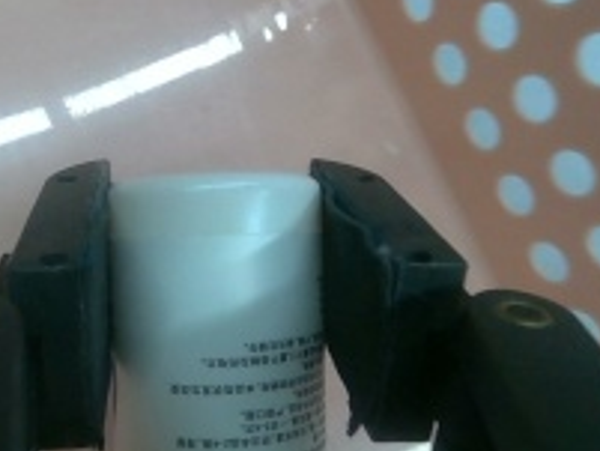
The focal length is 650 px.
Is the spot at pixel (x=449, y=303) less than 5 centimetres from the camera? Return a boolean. False
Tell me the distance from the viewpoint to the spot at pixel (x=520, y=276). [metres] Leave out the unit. 0.150
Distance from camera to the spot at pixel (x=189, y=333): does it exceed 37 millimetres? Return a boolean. True
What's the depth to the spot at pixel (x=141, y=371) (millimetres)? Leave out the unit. 91
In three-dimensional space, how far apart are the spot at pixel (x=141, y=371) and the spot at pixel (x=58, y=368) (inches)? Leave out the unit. 0.7
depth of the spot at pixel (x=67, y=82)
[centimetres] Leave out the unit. 13.9
